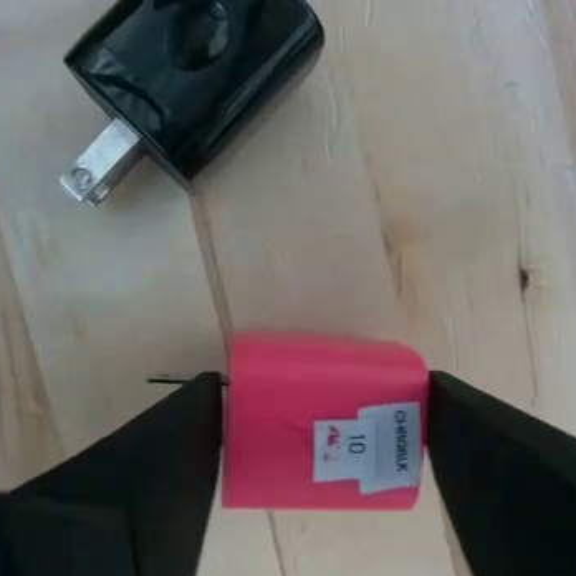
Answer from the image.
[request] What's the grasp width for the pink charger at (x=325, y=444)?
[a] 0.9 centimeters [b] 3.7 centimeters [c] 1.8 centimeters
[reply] [b] 3.7 centimeters
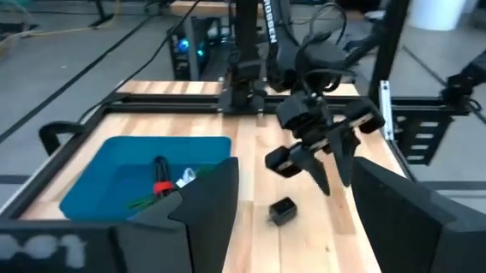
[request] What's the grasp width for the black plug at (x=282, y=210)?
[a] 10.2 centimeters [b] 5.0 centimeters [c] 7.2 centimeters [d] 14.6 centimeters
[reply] [b] 5.0 centimeters
